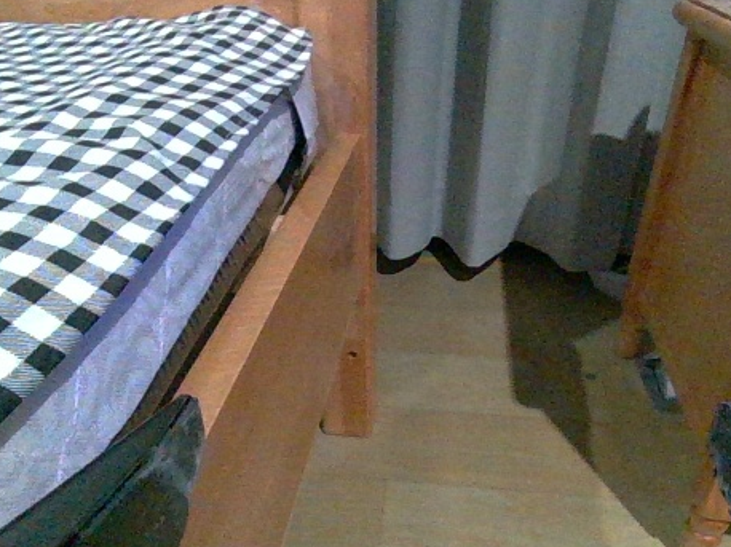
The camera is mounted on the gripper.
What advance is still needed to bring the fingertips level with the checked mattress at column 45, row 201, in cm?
around 15.3 cm
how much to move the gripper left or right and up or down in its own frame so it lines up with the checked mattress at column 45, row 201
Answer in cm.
14.5 cm to the left, then 2.4 cm down
